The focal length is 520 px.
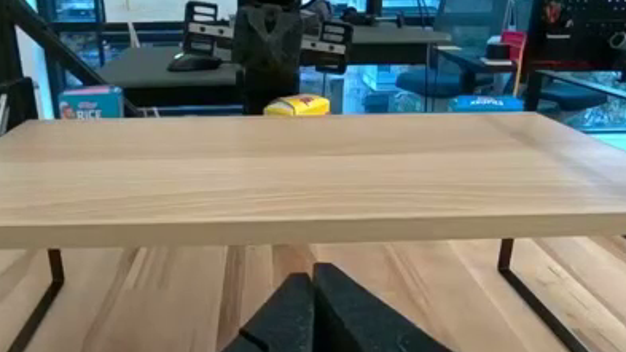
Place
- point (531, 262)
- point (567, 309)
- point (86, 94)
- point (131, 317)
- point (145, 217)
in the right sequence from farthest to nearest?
point (86, 94) > point (531, 262) > point (567, 309) > point (131, 317) > point (145, 217)

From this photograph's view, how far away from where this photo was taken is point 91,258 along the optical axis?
47.9 cm

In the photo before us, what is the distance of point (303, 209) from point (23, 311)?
29.4cm

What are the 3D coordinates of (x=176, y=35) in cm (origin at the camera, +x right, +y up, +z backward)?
(-84.9, 86.3, -314.8)

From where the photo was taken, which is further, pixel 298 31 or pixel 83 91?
pixel 83 91

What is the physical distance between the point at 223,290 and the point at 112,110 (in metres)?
0.33

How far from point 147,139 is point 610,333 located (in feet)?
1.21

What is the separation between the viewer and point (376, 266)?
1.590 feet

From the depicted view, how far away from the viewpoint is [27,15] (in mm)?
659

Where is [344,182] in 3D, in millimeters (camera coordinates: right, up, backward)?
(16, -3, -271)

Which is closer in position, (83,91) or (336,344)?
(336,344)

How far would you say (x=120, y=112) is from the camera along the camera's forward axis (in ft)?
2.13

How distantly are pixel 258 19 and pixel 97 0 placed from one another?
10.225 ft

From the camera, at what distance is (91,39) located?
3.37 m

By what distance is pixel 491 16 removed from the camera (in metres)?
2.98

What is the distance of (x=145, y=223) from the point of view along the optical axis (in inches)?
8.60

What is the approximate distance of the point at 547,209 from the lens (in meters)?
0.24

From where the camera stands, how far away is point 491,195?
0.26 meters

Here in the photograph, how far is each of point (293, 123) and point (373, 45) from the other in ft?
2.67

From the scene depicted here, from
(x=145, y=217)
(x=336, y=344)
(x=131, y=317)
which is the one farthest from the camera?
(x=131, y=317)

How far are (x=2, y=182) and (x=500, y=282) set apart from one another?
402mm

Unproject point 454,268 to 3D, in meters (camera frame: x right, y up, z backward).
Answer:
(0.129, -0.086, -0.487)

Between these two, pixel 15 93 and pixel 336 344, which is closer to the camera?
pixel 336 344
